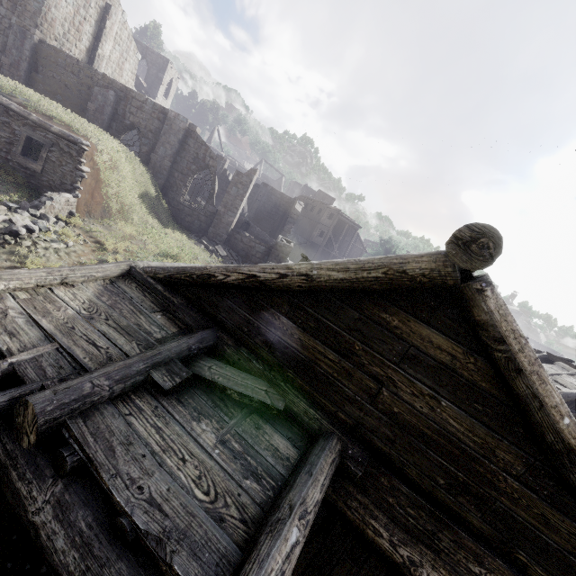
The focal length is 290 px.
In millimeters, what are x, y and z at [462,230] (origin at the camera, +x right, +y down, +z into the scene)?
(1632, -536, 2699)

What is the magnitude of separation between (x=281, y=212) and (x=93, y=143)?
28.2m

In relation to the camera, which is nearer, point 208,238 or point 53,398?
point 53,398

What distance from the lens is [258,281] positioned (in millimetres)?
3941

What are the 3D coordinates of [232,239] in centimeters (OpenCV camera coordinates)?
(-412, -358, 2142)

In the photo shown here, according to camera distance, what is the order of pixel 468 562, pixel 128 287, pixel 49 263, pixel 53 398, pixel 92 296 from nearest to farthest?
pixel 53 398
pixel 468 562
pixel 92 296
pixel 128 287
pixel 49 263

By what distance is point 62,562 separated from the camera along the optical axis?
2133 mm

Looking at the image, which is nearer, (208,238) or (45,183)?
(45,183)

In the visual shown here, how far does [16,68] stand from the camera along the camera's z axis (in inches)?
706

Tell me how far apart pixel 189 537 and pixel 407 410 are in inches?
96.7

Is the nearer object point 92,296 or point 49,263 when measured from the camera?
point 92,296

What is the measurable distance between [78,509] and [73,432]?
591mm

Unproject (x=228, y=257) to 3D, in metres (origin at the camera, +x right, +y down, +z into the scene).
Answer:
(-4.21, -2.12, 20.28)

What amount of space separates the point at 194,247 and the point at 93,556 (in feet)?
56.2

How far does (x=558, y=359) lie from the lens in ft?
63.8

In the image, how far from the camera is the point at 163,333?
420 centimetres

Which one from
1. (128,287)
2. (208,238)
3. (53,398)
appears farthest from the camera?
(208,238)

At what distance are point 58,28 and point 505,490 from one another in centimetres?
3044

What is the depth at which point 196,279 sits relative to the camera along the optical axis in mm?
4492

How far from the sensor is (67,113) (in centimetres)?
1399

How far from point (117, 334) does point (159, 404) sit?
1173mm

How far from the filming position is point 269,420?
3.62 m

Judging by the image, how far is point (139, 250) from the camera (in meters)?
13.3
